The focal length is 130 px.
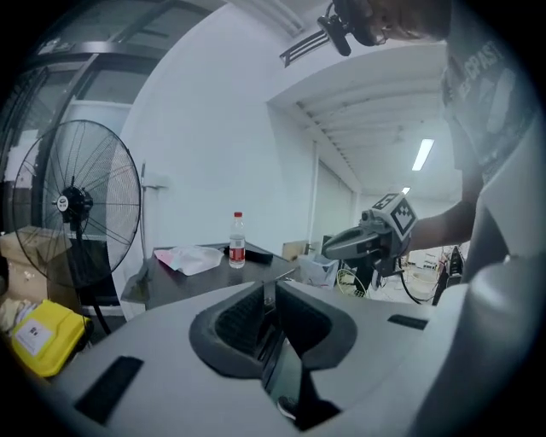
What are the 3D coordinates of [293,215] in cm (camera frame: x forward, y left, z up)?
(173.6, -28.2, 4.6)

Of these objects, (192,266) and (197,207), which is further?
(197,207)

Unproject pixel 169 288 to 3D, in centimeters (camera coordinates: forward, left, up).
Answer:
(28.6, 29.7, -20.0)

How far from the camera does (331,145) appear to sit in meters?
2.232

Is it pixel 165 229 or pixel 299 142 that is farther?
pixel 299 142

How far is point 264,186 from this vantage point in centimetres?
134.0

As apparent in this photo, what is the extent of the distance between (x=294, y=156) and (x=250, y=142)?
0.718 metres

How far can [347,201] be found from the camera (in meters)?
4.111

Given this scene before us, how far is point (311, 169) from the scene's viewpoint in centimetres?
196.5

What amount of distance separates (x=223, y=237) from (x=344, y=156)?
3.135 m

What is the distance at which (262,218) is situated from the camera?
136.5 cm

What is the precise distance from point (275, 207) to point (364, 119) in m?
1.872

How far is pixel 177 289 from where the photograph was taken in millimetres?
292

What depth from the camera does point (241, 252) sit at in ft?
1.610

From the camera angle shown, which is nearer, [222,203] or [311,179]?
[222,203]

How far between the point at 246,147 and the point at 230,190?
0.459 meters

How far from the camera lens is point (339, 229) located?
3682 mm

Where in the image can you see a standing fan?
[72, 205]
